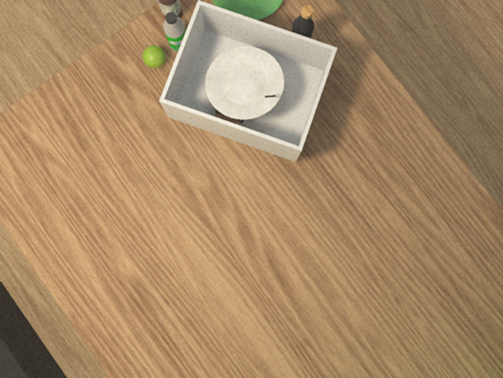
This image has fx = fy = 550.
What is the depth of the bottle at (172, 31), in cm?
150.5
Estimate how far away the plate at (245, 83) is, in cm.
153.7
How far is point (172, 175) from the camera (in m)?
1.601
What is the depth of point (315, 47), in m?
1.498
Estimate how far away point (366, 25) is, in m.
2.471
